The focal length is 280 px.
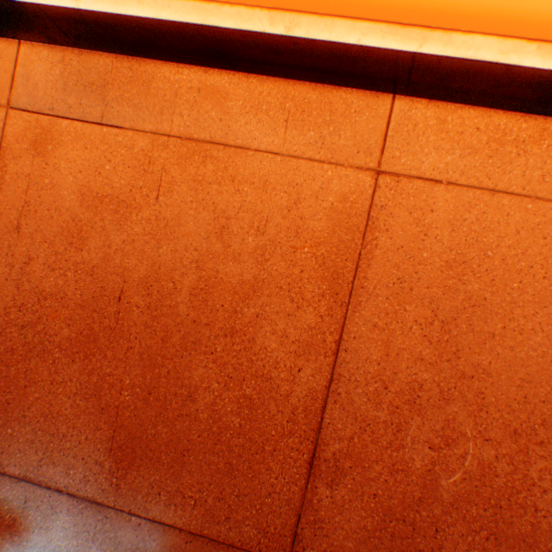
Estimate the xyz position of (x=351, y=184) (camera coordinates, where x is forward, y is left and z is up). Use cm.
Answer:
(101, -28, 34)

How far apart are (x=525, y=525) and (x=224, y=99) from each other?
1865mm

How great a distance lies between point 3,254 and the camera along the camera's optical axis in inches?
45.4

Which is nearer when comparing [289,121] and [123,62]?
[289,121]

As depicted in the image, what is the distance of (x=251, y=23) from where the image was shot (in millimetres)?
850

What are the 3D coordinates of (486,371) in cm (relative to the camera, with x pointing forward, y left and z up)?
(96, -73, -33)

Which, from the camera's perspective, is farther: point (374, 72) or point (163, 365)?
point (163, 365)

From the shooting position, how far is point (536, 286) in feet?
3.10

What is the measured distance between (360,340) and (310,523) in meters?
0.71

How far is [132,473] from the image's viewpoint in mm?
1094

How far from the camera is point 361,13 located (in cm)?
82

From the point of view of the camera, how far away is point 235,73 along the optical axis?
1.05 m

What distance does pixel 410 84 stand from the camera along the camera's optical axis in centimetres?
92

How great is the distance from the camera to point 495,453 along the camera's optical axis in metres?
0.96

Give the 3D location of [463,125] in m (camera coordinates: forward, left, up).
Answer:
(0.97, -0.66, 0.53)

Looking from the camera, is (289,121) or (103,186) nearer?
(289,121)

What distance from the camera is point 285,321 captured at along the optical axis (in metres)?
1.03

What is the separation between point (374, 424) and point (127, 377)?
96cm

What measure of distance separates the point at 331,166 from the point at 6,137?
1.35 m

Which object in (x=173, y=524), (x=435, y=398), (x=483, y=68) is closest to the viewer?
(x=483, y=68)

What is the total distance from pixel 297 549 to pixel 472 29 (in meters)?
1.80

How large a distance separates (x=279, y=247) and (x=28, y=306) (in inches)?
42.1

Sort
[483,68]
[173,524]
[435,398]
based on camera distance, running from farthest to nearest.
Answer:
1. [173,524]
2. [435,398]
3. [483,68]
